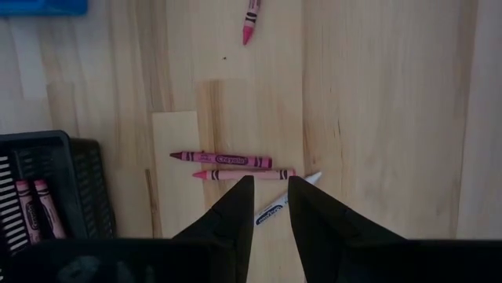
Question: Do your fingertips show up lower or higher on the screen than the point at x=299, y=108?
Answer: In the photo, the fingertips appear lower than the point at x=299, y=108.

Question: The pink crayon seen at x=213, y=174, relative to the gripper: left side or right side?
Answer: From what I can see, left.

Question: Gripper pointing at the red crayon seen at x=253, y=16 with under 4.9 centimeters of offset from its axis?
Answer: no

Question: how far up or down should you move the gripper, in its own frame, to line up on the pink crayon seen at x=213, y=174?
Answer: The up/down offset of the pink crayon seen at x=213, y=174 from the tool axis, in the gripper's frame, is 5 centimeters down.

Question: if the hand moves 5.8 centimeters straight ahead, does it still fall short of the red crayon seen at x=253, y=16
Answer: yes

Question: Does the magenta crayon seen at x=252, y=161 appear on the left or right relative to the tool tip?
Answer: Should be left.

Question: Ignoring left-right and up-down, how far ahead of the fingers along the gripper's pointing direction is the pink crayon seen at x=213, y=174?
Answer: About 11 centimeters.

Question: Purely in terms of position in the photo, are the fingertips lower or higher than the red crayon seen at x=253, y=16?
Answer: In the photo, the fingertips appear lower than the red crayon seen at x=253, y=16.

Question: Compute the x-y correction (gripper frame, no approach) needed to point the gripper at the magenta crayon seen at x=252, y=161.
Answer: It's 1 centimeter to the left and 4 centimeters down in the gripper's frame.

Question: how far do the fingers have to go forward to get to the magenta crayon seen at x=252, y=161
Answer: Roughly 11 centimeters ahead of the tips.

